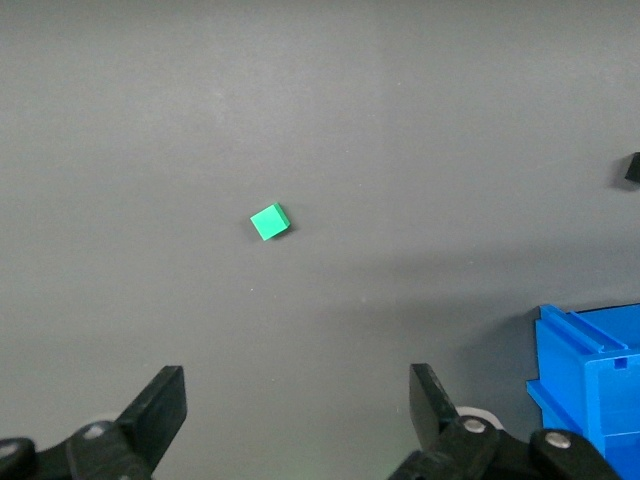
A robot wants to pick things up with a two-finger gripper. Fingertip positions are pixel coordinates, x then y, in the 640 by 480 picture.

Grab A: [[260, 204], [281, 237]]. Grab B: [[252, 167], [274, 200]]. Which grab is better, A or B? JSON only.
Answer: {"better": "A", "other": "finger_hits_object"}

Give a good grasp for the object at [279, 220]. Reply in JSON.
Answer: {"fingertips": [[254, 231], [290, 209]]}

